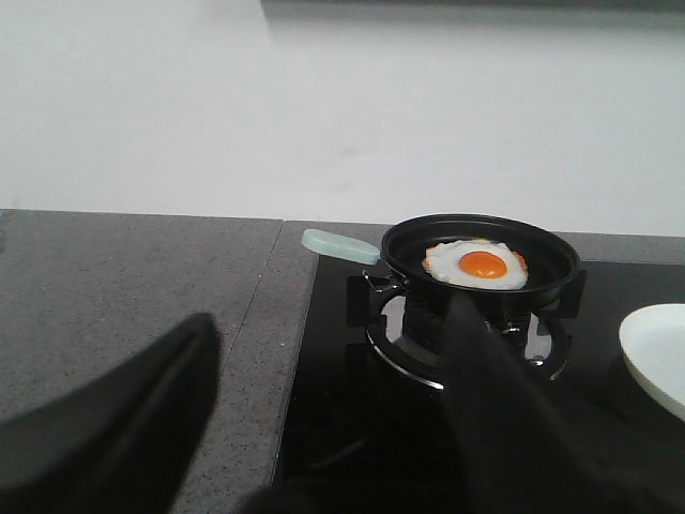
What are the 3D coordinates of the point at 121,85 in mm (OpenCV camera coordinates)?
(-284, -189, 676)

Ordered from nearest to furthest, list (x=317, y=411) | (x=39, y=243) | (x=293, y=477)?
(x=293, y=477), (x=317, y=411), (x=39, y=243)

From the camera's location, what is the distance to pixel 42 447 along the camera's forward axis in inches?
2.59

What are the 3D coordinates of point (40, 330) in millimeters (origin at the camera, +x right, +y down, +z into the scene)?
(-279, 89, 486)

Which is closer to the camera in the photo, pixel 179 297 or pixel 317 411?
pixel 317 411

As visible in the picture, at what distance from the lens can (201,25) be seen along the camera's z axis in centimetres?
64.3

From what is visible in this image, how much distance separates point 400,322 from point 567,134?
1.228 ft

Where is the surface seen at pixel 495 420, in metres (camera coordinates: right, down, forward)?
(0.026, 0.032, 0.091)

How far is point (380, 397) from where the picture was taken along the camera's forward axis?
1.340 ft

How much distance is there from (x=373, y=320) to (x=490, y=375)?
0.382 m

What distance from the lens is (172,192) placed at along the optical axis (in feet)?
2.421

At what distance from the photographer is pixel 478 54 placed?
64.6cm

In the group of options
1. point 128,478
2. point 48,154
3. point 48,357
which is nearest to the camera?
point 128,478

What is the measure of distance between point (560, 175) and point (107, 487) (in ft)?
2.375

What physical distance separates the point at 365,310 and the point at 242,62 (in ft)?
1.223

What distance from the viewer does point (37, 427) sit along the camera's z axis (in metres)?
0.070

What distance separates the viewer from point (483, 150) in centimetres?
69.7

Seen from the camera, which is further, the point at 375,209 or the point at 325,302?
the point at 375,209

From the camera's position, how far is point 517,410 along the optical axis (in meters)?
0.086

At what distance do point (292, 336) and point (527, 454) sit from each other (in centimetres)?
41.9

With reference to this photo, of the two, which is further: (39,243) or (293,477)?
(39,243)

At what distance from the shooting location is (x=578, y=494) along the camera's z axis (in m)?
0.067

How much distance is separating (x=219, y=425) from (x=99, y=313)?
0.686 ft
